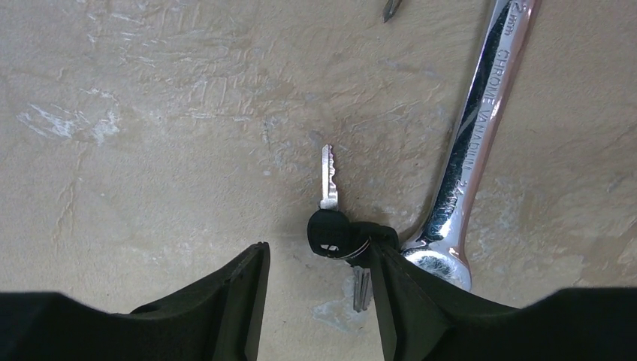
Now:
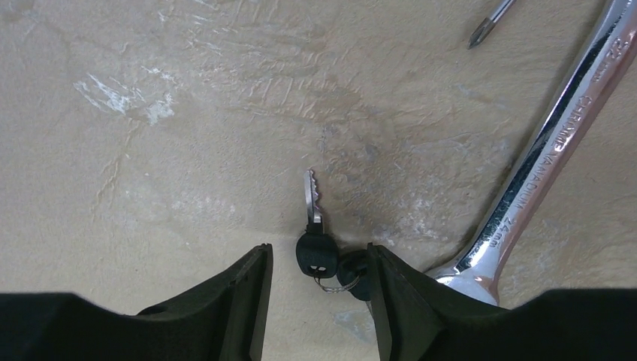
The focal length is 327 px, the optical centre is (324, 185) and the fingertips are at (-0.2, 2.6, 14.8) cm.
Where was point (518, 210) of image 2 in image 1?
[468, 172]
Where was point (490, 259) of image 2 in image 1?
[455, 226]
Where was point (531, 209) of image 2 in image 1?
[481, 169]
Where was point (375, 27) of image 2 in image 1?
[294, 17]
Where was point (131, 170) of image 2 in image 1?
[86, 193]
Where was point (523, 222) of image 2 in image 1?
[476, 183]
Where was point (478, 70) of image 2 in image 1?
[400, 42]
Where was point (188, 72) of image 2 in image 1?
[126, 87]
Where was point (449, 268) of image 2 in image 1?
[414, 241]
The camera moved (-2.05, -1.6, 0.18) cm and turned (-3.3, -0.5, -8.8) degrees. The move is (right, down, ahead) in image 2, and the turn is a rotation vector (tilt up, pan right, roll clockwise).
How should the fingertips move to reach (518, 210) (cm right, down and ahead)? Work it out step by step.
Same point in image 1: (468, 172)
Lens distortion: small
With the camera's turn undone = (468, 172) rotated by (3.3, 0.5, 8.8) degrees = (473, 176)
Shift in x = 473 - 518 = -45 px
Pixels from centre = 473 - 324 = 149 px
Depth = (focal length · move right - pixels from centre · move ahead) / shift = (327 · (-2.05) - 149 · 0.18) / (-45) = (-670.35 - 26.82) / (-45) = -697.17 / (-45) = 15.5 cm
Right of the camera = (x - centre x) · depth / focal length = (518 - 324) · 15.5 / 327 = 9.2 cm
Down from the camera = (y - centre y) · depth / focal length = (210 - 185) · 15.5 / 327 = 1.2 cm
From the fingertips = (right, down, depth) - fingertips = (9.2, 1.2, 15.5) - (-0.2, 2.6, 14.8) = (9.4, -1.4, 0.7) cm
Would the fingertips close on that exact spot? no
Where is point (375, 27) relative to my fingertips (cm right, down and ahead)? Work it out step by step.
Same point in image 1: (294, 17)
Lens distortion: small
With the camera's turn undone = (294, 17) rotated by (3.3, 0.5, 8.8) degrees = (324, -10)
Shift in x = 324 - 375 = -51 px
Pixels from centre = 324 - 324 = 0 px
Depth = (focal length · move right - pixels from centre · move ahead) / shift = (327 · (-2.05) - 0 · 0.18) / (-51) = (-670.35 - 0) / (-51) = -670.35 / (-51) = 13.1 cm
Right of the camera = (x - centre x) · depth / focal length = (375 - 324) · 13.1 / 327 = 2.0 cm
Down from the camera = (y - centre y) · depth / focal length = (27 - 185) · 13.1 / 327 = -6.3 cm
From the fingertips = (right, down, depth) - fingertips = (2.0, -6.3, 13.1) - (-0.2, 2.6, 14.8) = (2.2, -8.9, -1.7) cm
Would the fingertips close on that exact spot? no
